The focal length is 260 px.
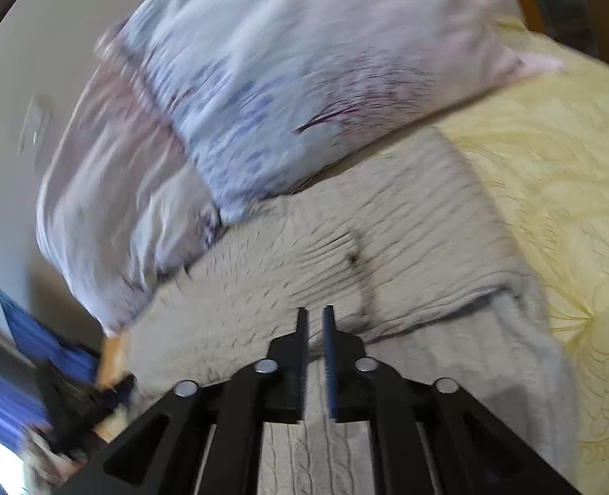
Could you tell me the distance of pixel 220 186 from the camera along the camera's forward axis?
28.5cm

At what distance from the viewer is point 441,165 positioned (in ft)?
0.51

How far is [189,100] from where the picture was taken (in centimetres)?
24.1

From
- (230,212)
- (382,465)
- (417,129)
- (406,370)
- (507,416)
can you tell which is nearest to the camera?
(382,465)

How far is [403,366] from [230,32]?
0.31 metres

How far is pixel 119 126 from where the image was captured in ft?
0.87

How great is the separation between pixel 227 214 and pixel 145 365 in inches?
9.60

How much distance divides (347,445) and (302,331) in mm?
79

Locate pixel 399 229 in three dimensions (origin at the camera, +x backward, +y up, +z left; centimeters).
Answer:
(-16.3, 1.2, -6.3)

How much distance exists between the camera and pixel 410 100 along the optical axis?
19.6 cm

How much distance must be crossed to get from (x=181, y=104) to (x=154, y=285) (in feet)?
1.01

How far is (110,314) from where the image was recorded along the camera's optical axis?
1.433 ft

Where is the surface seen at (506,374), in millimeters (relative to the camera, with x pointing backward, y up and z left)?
(-83, -60, -93)

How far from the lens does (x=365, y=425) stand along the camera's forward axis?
0.11m

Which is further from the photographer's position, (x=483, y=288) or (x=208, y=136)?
(x=208, y=136)

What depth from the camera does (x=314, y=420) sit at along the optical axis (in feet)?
0.43

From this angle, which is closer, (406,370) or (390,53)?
(406,370)

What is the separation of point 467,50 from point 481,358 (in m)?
0.26

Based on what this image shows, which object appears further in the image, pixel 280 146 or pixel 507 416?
pixel 280 146

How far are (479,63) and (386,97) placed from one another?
11.2 centimetres

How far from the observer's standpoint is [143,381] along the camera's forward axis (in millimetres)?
271

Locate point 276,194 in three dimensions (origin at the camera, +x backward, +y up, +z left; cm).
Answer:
(-27.9, 5.8, 3.0)

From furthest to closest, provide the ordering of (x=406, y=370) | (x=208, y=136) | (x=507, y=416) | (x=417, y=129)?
(x=208, y=136), (x=417, y=129), (x=406, y=370), (x=507, y=416)
